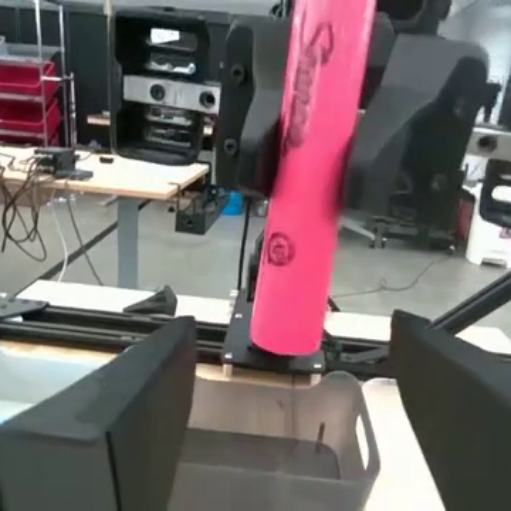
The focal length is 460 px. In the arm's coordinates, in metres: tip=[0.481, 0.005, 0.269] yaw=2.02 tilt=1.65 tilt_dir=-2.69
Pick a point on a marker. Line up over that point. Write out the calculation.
Marker: at (312, 171)
Where the gripper would land: (298, 339)
Offset right in the picture ≈ -0.002 m
Offset up in the picture ≈ -0.002 m
Picture right, in the arm's axes = (cos(yaw), sin(yaw)) = (cos(2.02), sin(2.02)) = (-0.434, 0.901)
Picture up, in the arm's axes = (-sin(yaw), cos(yaw)) = (-0.901, -0.434)
Move = offset right · picture right + offset up · picture up = -0.002 · (-0.434, 0.901) + (-0.002) · (-0.901, -0.434) = (0.003, -0.001) m
Target = tip + move = (0.481, 0.005) + (0.003, -0.001) = (0.484, 0.004) m
Distance to move = √(0.003² + (-0.001)²) = 0.003 m
Already lined up (within 0.02 m)? 0.003 < 0.02, so yes
